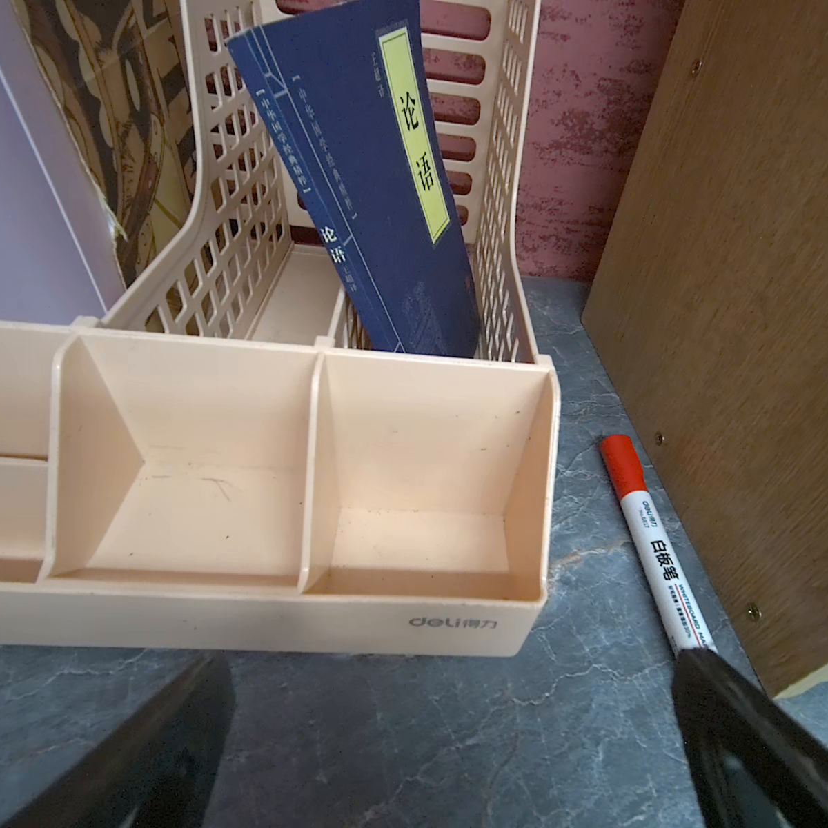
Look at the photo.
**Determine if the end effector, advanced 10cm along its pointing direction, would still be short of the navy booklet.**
Yes

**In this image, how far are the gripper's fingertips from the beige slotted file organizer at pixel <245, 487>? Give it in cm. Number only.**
13.1

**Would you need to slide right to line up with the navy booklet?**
No

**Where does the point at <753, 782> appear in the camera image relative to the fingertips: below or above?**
Below

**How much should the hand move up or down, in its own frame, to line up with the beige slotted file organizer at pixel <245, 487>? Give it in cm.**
down by 2.5

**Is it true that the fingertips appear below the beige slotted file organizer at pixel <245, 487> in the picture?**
Yes

